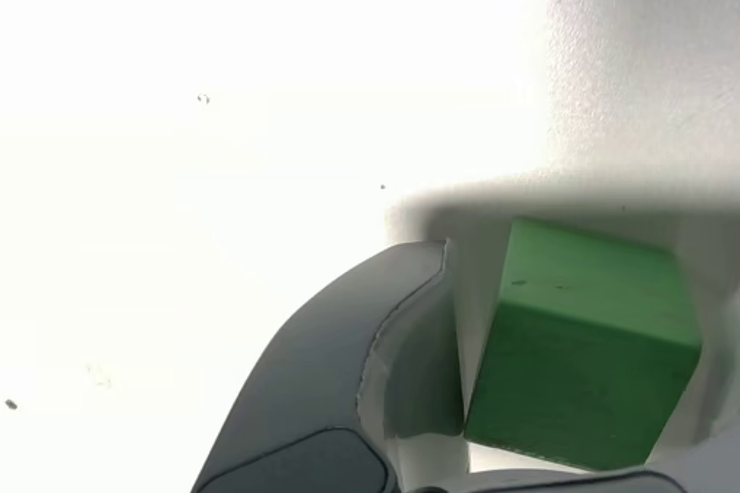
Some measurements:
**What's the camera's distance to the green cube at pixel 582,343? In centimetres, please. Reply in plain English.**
The range from the camera to the green cube at pixel 582,343 is 10.7 centimetres.

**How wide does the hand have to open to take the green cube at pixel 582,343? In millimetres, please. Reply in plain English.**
The span of the green cube at pixel 582,343 from edge to edge is 39 millimetres.

